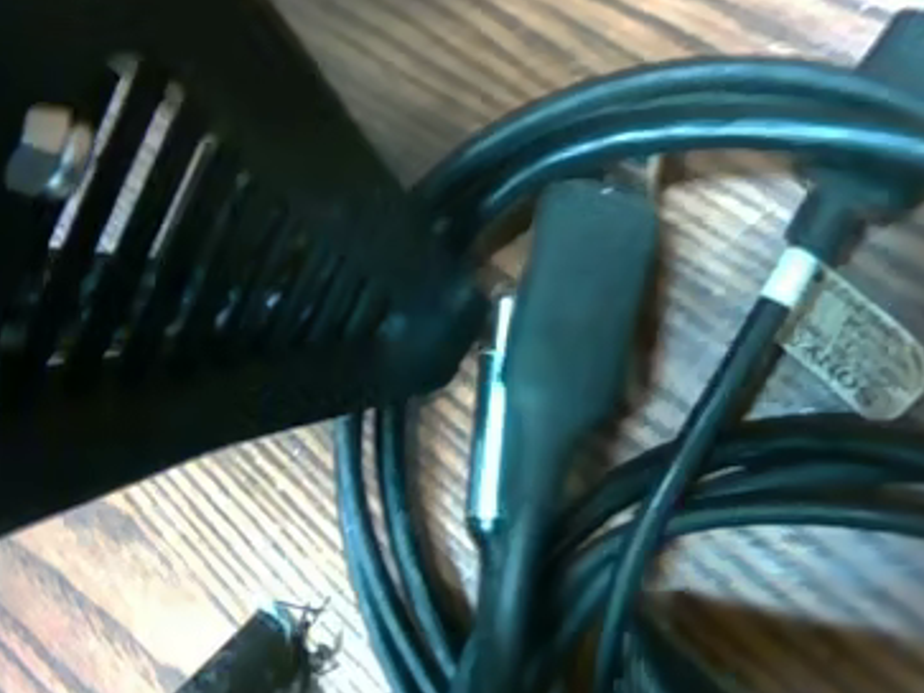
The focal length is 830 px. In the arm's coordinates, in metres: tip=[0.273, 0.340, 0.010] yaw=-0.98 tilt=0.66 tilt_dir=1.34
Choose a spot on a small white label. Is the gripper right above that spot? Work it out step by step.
Small white label: pixel (851, 355)
Going straight down, the gripper lands at: (475, 654)
Error right in the picture ≈ 0.039 m
Error up in the picture ≈ 0.034 m
Picture right, in the arm's axes = (cos(yaw), sin(yaw)) = (cos(-0.98), sin(-0.98)) = (0.557, -0.830)
Picture up, in the arm's axes = (-sin(yaw), cos(yaw)) = (0.830, 0.557)
Move = error right · picture right + error up · picture up = 0.039 · (0.557, -0.830) + 0.034 · (0.830, 0.557) = (0.050, -0.013) m
Goal = tip + move = (0.273, 0.340) + (0.050, -0.013) = (0.323, 0.327) m
Length of the move = √(0.050² + (-0.013)²) = 0.052 m
Lined up (within 0.02 m)? 0.052 ≥ 0.02, so no
